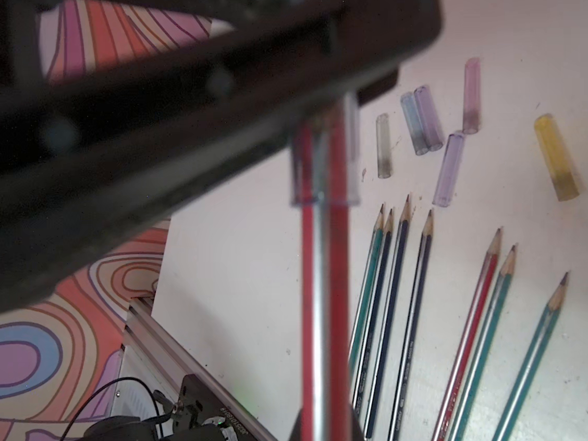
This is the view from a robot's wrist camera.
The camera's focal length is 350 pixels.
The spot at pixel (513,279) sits 20.1 cm from the camera.
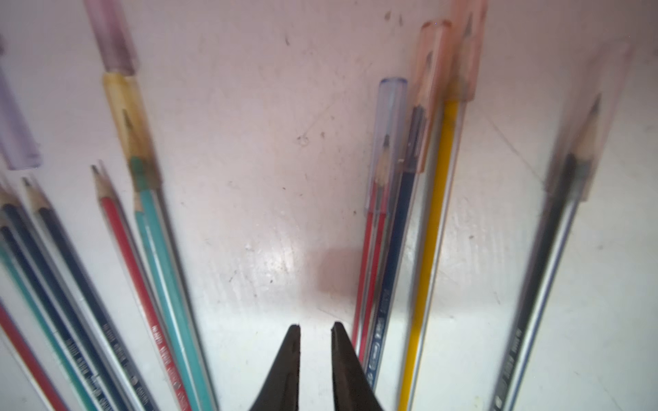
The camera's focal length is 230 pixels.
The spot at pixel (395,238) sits 10.3 cm from the camera.
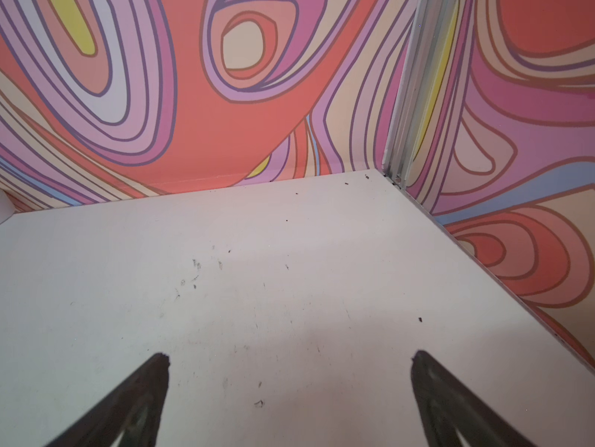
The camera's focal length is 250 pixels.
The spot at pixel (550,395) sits 19.2 cm from the camera.
